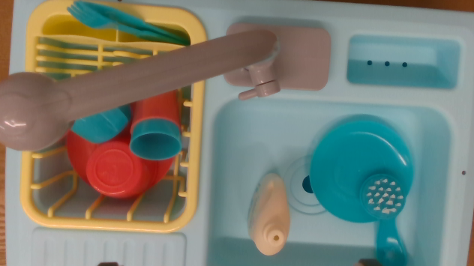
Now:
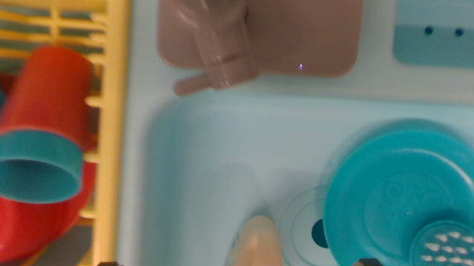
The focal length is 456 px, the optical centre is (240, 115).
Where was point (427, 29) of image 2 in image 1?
[368, 62]
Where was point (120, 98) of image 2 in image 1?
[202, 102]
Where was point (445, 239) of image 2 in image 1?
[379, 183]
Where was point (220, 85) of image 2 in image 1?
[261, 95]
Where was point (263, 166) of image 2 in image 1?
[273, 144]
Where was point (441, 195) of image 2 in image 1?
[378, 159]
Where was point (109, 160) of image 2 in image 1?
[196, 135]
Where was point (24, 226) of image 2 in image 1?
[143, 174]
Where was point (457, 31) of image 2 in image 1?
[386, 63]
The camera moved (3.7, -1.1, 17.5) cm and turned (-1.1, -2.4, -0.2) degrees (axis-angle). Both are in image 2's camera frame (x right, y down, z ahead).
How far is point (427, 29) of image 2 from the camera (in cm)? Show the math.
In image 1: (368, 62)
Lens distortion: small
Without the rotation = (368, 62) rotated by (1.1, 2.4, 0.2) degrees = (389, 53)
Parallax in x = 389 - 427 = -38 px
Pixels from centre = 389 - 240 = 149 px
Depth = (focal length * move right - pixels from centre * move ahead) / parallax = (456 * 3.7 - 149 * 17.5) / (-38) = (1687.2 - 2607.5) / (-38) = -920.3 / (-38) = 24.2 cm
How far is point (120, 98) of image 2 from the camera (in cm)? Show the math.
In image 1: (202, 102)
Lens distortion: small
Without the rotation = (202, 102) rotated by (1.1, 2.4, 0.2) degrees = (221, 93)
Parallax in x = 221 - 120 = 101 px
Pixels from centre = 221 - 240 = -19 px
Depth = (focal length * move right - pixels from centre * move ahead) / parallax = (456 * 3.7 - (-19) * 17.5) / 101 = (1687.2 - (-332.5)) / 101 = 2019.7 / 101 = 20.0 cm
